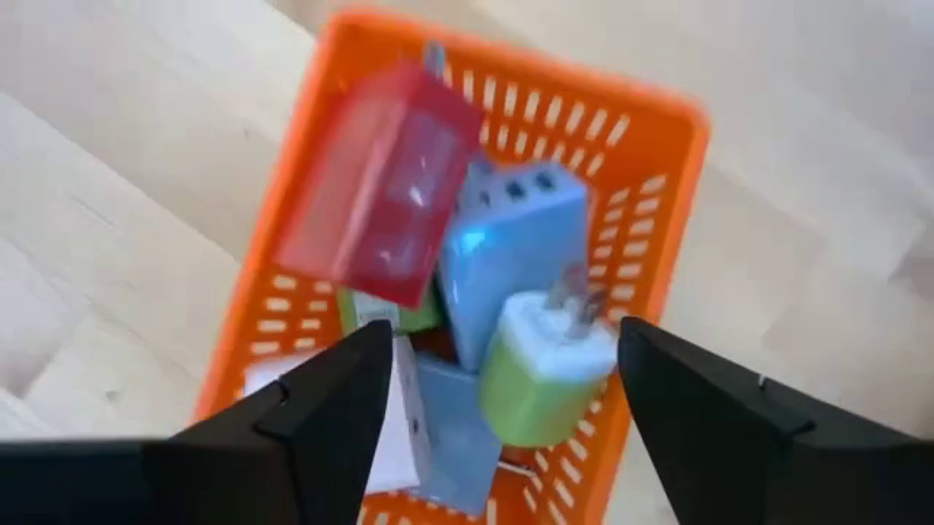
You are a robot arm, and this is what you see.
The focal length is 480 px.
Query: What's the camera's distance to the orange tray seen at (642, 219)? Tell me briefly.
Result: The range from the camera to the orange tray seen at (642, 219) is 14.5 cm.
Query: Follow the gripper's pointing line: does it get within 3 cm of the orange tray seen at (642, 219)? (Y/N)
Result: N
